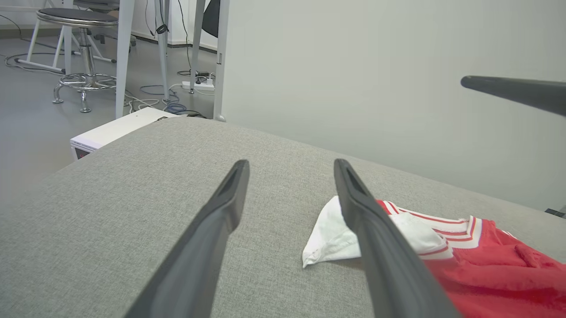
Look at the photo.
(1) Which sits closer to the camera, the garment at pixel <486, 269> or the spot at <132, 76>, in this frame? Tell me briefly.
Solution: It's the garment at pixel <486, 269>.
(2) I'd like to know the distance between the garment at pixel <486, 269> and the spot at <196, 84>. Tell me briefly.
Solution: It's about 182 cm.
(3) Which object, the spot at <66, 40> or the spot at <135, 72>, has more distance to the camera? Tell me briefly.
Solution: The spot at <135, 72> is more distant.
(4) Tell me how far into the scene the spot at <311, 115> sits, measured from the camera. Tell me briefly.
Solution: The camera is 70 cm from the spot at <311, 115>.
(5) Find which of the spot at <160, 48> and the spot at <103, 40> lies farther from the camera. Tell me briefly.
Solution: The spot at <103, 40>, I'd say.
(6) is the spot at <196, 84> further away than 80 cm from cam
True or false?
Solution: true
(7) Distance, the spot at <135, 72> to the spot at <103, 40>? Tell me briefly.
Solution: They're about 91 cm apart.
